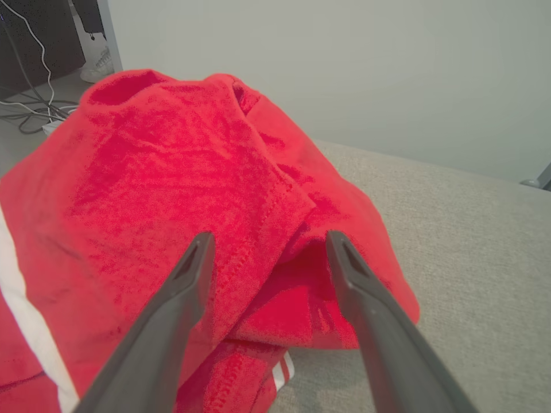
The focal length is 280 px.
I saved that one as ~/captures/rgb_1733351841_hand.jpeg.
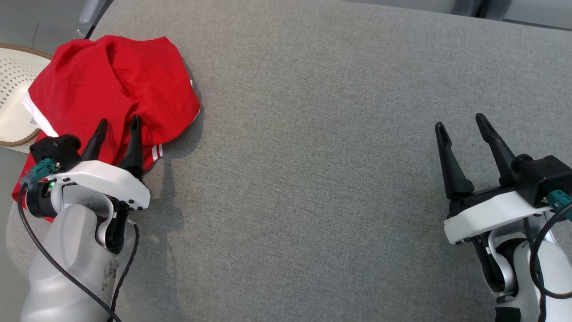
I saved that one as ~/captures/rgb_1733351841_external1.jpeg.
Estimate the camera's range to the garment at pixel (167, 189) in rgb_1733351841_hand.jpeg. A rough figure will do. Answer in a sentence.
It's 5 inches away.

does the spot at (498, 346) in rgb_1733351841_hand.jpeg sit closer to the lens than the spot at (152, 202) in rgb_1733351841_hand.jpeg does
no

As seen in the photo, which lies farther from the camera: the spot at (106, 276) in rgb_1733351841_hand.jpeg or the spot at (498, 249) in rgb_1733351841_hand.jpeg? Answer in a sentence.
The more distant is the spot at (498, 249) in rgb_1733351841_hand.jpeg.

